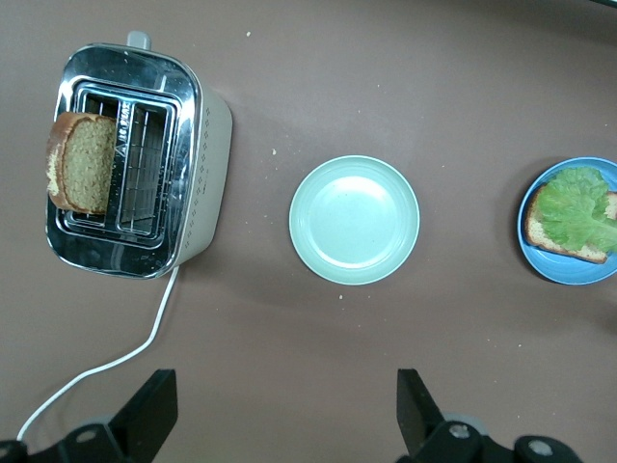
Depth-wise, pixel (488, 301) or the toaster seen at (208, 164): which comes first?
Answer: The toaster seen at (208, 164)
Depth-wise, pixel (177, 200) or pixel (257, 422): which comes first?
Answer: Pixel (177, 200)
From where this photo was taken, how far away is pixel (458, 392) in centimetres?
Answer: 63.0 centimetres
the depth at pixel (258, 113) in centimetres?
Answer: 57.1 centimetres
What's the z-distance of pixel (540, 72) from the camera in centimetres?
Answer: 56.5 centimetres
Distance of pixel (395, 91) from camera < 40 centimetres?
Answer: No
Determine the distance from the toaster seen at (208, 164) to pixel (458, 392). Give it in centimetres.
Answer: 54.4 centimetres
